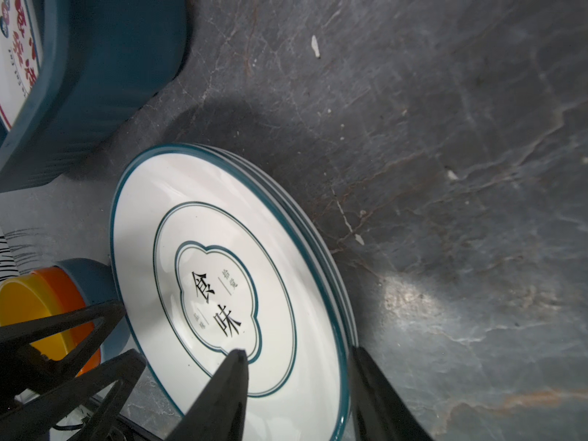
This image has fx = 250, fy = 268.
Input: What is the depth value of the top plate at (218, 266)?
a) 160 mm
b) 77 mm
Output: a) 160 mm
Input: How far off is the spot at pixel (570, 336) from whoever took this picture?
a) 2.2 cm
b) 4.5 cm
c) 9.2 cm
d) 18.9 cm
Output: c) 9.2 cm
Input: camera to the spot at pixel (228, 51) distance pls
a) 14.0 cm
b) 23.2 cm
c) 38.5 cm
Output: a) 14.0 cm
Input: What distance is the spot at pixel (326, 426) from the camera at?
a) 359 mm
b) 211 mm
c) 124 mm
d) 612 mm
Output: c) 124 mm
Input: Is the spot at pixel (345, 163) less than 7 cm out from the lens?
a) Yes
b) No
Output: b) No
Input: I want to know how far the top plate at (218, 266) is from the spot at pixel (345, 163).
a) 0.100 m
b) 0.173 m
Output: a) 0.100 m
